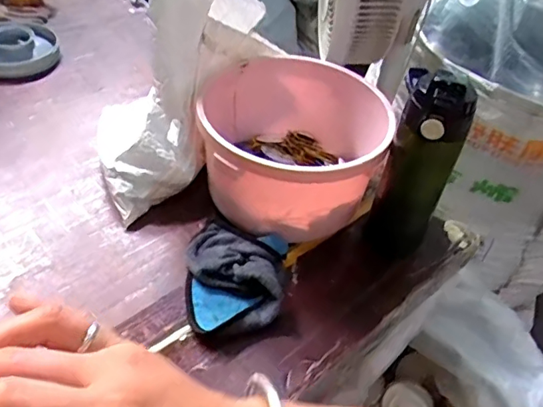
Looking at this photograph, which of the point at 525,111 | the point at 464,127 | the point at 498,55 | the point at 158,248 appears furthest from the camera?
the point at 498,55

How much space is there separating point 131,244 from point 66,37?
50.8cm

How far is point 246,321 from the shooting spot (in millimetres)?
529

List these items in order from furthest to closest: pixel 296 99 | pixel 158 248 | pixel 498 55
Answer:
pixel 498 55, pixel 296 99, pixel 158 248

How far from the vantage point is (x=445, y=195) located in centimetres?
108.2

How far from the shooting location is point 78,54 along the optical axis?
87.9cm

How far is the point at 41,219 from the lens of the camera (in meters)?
0.615

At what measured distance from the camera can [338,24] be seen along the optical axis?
724 mm

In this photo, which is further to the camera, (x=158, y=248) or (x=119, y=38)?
(x=119, y=38)

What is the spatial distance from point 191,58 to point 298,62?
141 mm

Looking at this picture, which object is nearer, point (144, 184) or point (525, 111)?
point (144, 184)

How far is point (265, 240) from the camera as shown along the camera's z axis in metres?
0.586

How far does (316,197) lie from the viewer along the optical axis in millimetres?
547

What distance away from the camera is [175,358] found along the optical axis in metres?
0.504

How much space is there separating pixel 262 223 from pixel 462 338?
358mm

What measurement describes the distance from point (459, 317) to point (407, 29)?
1.532ft

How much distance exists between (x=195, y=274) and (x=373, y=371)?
0.875 feet

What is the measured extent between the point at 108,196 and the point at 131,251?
0.097 metres

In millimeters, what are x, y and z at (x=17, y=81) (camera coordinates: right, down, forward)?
(-399, -191, 815)

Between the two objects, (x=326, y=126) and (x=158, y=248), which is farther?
(x=326, y=126)

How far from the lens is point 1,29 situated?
0.828m

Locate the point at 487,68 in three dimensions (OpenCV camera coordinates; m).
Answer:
(0.393, -0.246, 0.952)

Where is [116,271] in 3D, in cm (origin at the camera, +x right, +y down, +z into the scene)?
(-16.8, 7.4, 56.2)
